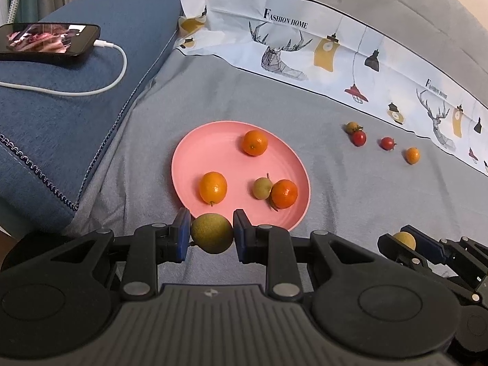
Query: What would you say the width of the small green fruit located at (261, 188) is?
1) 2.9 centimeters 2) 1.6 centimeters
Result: 1)
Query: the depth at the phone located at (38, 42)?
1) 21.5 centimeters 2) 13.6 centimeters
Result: 1)
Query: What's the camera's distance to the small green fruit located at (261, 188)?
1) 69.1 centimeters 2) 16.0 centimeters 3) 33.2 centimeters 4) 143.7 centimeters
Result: 3)
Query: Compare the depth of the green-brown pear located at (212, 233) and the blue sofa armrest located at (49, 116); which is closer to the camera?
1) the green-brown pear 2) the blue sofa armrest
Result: 1)
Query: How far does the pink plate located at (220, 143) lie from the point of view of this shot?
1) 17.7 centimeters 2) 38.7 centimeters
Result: 2)
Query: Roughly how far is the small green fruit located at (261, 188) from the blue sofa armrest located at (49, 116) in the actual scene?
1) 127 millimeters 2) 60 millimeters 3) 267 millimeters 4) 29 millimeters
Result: 3)
